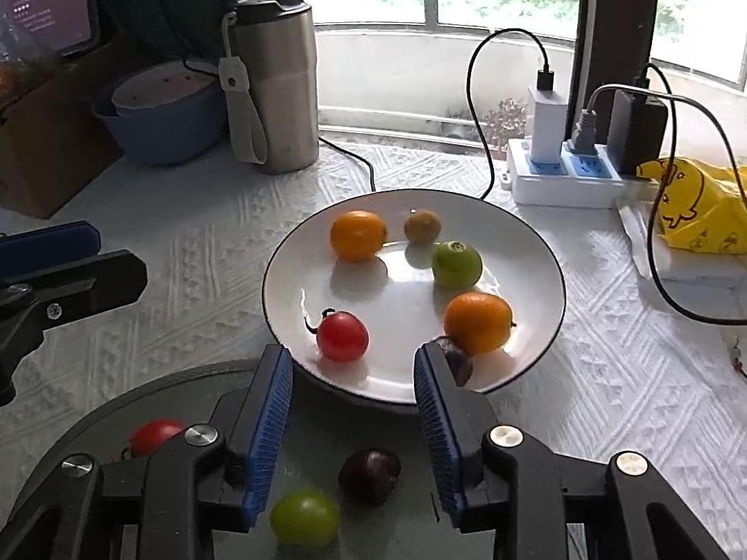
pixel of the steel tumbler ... (275,82)
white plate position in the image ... (539,262)
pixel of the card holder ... Card holder not visible.
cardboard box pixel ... (26,151)
